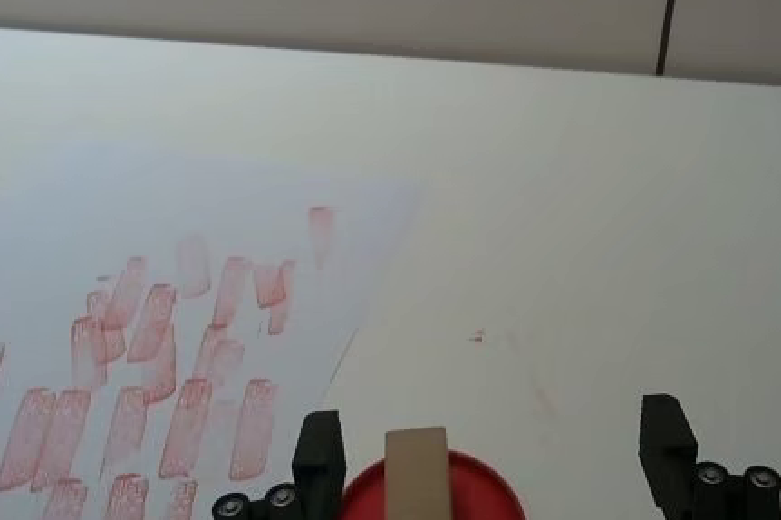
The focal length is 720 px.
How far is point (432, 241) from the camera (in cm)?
33.3
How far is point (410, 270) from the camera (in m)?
0.322
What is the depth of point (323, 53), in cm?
44.8
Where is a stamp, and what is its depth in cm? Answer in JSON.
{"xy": [417, 506], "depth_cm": 20.5}
